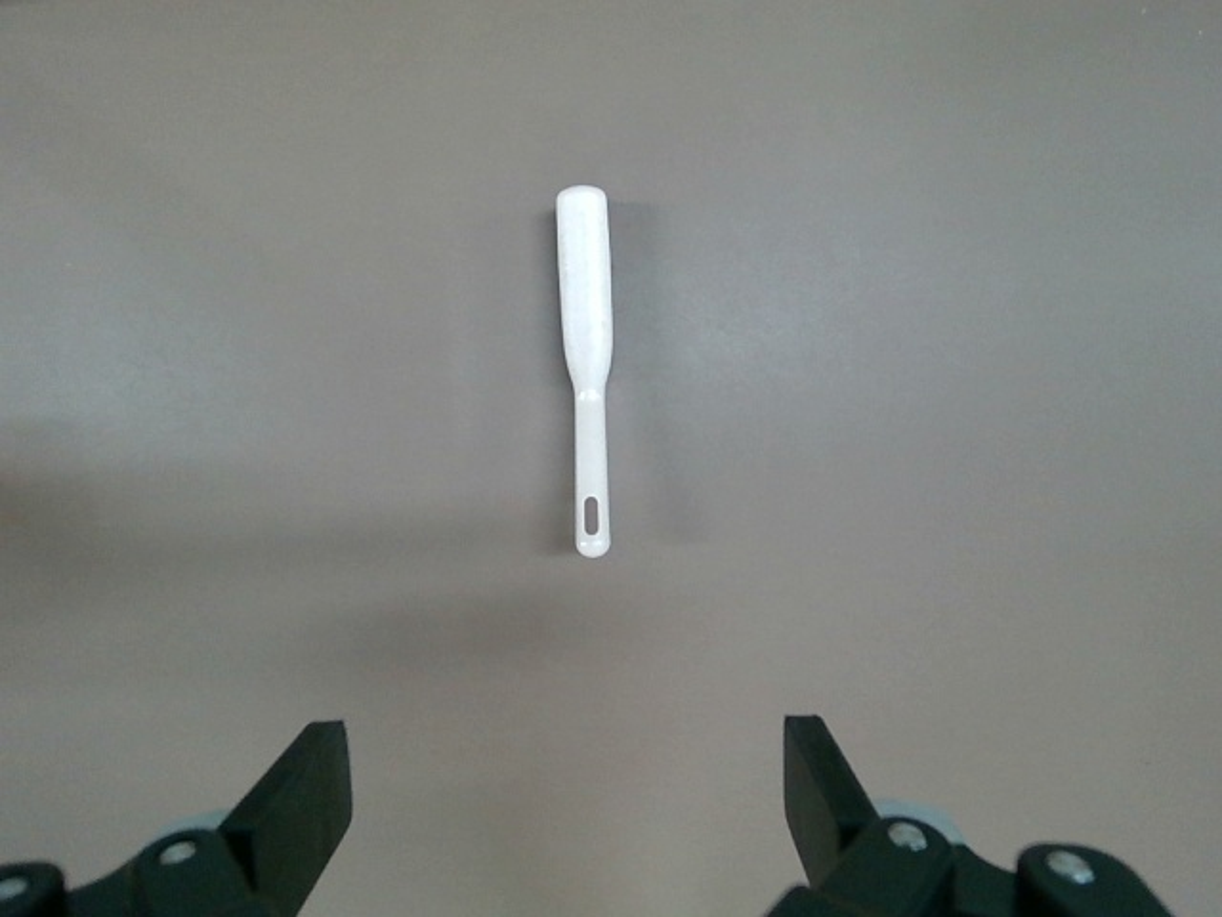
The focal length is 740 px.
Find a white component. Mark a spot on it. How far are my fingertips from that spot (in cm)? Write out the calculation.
Where the fingertips would meet: at (566, 730), depth ~ 16.4 cm
White component: at (583, 239), depth ~ 54.9 cm
Ahead = object depth - fingertip depth = 54.9 - 16.4 = 38.5 cm
Right of the fingertips ~ -1.3 cm
Down from the fingertips ~ -22.4 cm
Distance = sqrt(ahead**2 + right**2 + down**2) = sqrt(38.5**2 + (-1.3)**2 + (-22.4)**2) = 44.6 cm
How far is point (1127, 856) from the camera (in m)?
0.642
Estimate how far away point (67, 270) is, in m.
0.601
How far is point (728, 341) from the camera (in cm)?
60.5
